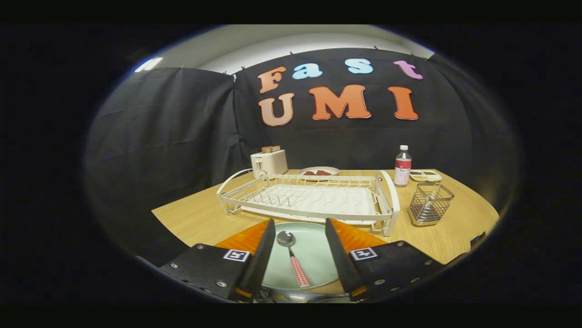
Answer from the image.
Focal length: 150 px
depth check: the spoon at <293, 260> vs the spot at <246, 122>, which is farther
spot at <246, 122>
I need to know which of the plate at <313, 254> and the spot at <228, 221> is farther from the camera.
spot at <228, 221>
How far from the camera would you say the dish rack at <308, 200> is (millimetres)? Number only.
447
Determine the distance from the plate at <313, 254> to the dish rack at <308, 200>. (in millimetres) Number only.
249
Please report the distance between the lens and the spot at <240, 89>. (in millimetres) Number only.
1001
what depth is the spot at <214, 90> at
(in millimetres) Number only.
883
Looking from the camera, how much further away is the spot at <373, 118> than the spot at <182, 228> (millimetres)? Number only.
427
